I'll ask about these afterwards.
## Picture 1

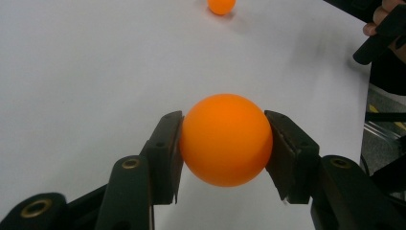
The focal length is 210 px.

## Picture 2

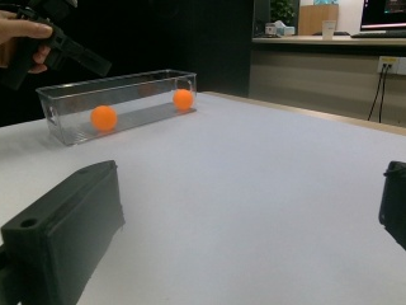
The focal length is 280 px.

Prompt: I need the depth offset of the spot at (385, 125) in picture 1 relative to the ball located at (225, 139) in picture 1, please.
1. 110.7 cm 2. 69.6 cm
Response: 1

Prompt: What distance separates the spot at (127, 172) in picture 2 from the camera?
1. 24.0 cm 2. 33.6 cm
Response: 2

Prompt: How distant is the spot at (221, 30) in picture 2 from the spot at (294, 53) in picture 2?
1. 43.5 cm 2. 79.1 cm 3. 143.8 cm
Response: 2

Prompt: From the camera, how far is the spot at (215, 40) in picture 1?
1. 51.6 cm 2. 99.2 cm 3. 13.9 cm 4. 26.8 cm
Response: 4

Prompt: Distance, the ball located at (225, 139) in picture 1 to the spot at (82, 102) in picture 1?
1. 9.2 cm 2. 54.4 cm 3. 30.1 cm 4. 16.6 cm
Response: 4

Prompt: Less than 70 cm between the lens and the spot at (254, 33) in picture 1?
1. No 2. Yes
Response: 2

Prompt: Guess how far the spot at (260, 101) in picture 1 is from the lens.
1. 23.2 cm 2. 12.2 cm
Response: 1

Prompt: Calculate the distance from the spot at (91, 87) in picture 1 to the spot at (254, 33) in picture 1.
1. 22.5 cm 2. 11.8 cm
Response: 1

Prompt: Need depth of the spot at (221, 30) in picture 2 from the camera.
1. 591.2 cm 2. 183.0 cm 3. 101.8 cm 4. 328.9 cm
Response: 3

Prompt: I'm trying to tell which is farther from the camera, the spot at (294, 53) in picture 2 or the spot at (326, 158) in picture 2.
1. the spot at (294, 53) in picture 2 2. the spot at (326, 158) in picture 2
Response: 1

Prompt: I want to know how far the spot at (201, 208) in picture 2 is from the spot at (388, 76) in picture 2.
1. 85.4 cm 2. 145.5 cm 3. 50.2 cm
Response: 2

